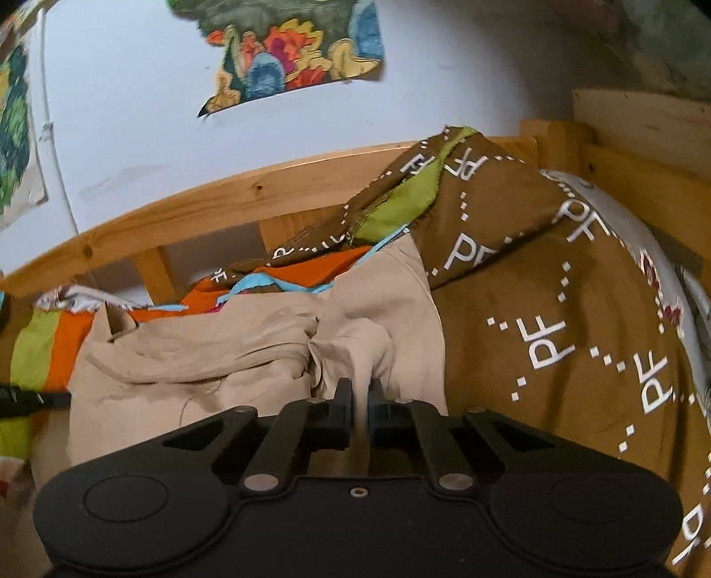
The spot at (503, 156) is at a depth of 8.1 inches.
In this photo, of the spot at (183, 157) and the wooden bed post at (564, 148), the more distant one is the spot at (183, 157).
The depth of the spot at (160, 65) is 11.6 inches.
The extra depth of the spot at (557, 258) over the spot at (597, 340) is 1.1 inches.
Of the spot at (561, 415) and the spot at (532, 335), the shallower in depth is the spot at (561, 415).
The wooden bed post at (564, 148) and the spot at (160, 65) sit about 20.2 inches from each other.
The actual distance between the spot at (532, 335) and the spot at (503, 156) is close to 5.1 inches.
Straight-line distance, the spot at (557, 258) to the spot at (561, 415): 3.5 inches.
